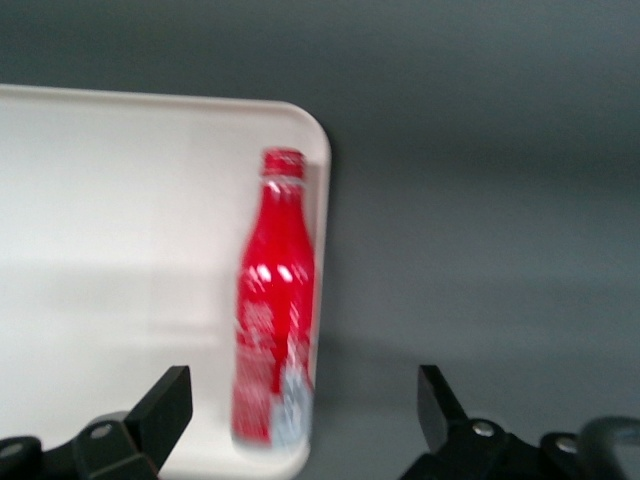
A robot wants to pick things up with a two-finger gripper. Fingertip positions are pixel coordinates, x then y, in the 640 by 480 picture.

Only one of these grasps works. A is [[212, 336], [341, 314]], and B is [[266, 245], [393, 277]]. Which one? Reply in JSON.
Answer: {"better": "A", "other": "finger_hits_object"}

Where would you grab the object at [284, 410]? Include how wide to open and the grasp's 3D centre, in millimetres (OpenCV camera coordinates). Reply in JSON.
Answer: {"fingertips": [[226, 294], [331, 299]], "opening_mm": 71, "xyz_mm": [-31, 38, 261]}

